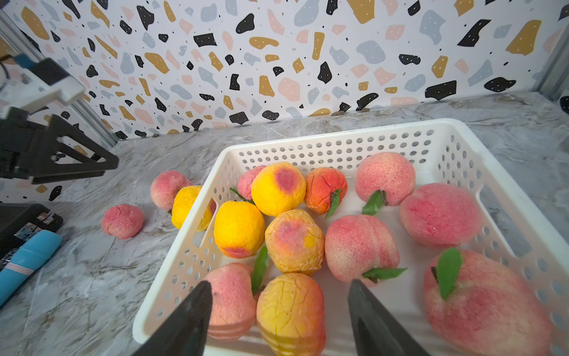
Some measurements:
What's the range from the camera to the green leaf at pixel (449, 263) in millimetres?
Close to 153 mm.
How far does the pink-red peach at pixel (360, 247) sit from the gripper fingertips in millimetres?
Estimated at 119 mm.
Please report the distance between the fingertips and the white basket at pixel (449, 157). Measure in millimetres.
My estimate: 283 mm.
Compared with the jaws, is the green leaf at pixel (449, 263) on the left or the right?
Should be right.
